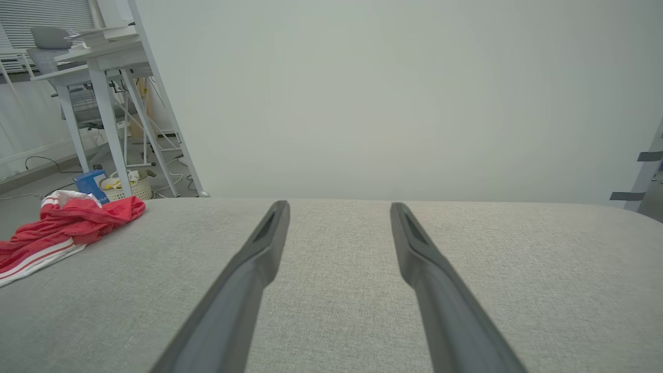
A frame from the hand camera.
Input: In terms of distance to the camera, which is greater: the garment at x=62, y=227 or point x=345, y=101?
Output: Point x=345, y=101
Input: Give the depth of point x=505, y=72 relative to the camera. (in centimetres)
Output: 48.8 centimetres
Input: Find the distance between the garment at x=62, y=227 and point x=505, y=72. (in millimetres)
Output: 842 millimetres
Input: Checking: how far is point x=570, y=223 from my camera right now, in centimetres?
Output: 35.6 centimetres
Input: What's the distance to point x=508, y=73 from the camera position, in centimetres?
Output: 48.8 centimetres
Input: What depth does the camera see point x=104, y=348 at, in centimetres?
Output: 25.0 centimetres
